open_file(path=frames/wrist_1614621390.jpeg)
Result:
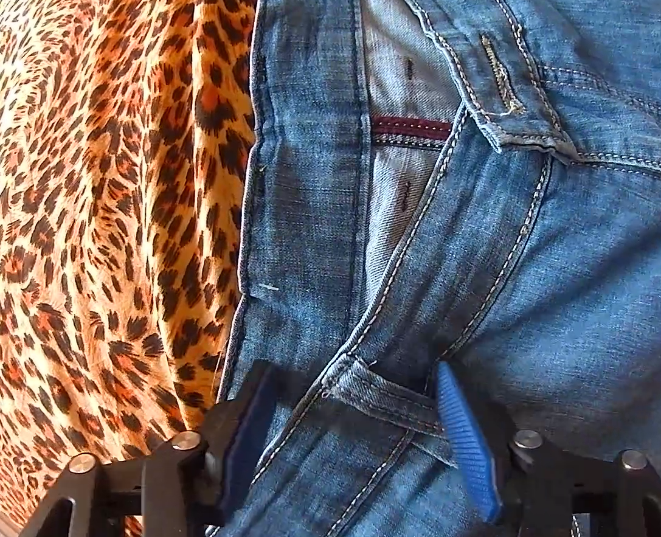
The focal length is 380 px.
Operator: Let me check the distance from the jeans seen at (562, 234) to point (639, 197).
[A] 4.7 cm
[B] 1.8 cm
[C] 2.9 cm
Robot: [C] 2.9 cm
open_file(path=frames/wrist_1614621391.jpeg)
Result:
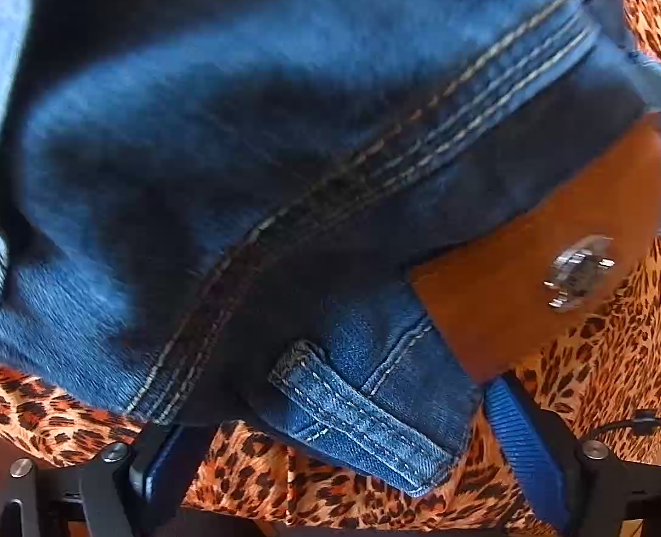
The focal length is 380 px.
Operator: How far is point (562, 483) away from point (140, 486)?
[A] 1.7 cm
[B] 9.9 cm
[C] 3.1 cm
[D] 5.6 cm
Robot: [B] 9.9 cm
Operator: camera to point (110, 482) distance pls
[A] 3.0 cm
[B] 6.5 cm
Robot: [B] 6.5 cm
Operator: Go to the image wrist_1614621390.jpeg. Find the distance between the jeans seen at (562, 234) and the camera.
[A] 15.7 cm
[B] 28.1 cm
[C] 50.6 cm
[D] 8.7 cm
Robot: [D] 8.7 cm
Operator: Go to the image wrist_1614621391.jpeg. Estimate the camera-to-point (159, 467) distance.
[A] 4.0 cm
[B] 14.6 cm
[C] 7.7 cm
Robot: [C] 7.7 cm
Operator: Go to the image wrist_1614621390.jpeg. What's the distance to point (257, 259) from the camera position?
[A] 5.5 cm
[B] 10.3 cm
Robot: [B] 10.3 cm
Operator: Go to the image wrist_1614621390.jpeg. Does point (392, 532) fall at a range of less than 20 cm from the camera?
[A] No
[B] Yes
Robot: [B] Yes
